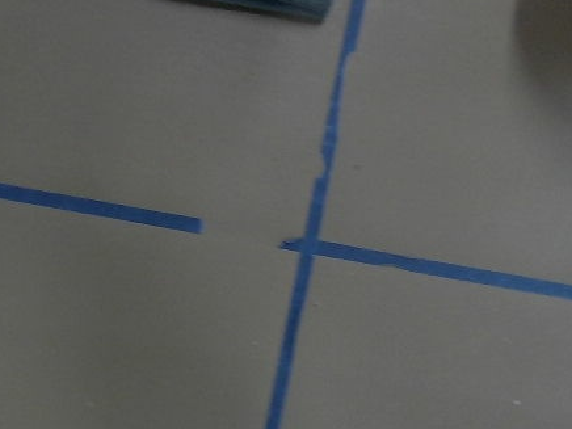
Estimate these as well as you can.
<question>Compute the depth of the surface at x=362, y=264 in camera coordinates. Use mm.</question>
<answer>403 mm</answer>
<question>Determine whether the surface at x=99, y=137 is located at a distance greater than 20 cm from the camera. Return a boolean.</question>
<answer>true</answer>
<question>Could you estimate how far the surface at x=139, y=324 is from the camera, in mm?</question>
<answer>381 mm</answer>
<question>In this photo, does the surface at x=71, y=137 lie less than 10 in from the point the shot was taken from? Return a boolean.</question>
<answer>false</answer>
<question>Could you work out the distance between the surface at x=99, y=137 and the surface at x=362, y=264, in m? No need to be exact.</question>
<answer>0.19 m</answer>
